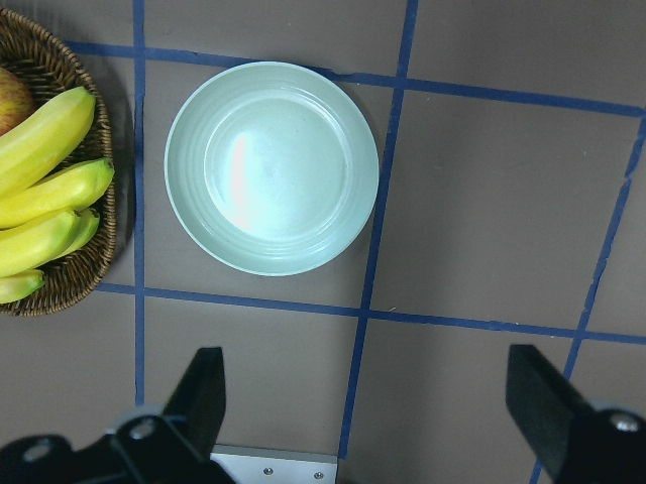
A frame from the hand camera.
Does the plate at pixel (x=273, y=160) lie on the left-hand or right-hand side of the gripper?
left
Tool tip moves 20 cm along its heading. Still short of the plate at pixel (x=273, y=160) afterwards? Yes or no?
Yes
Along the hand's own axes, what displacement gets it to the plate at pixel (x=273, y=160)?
Left by 7.3 cm, up by 5.3 cm, forward by 30.5 cm
